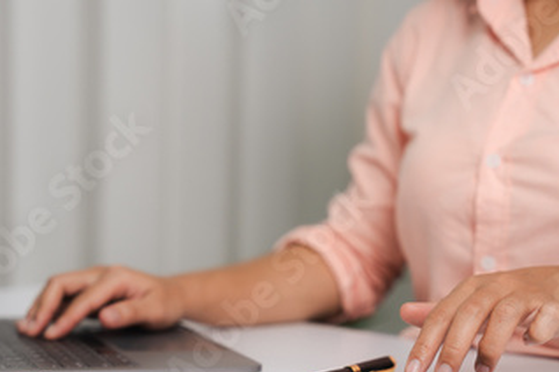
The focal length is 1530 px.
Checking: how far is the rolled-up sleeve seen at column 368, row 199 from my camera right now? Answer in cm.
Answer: 151.4 centimeters
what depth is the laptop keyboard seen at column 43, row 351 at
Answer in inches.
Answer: 44.0 inches
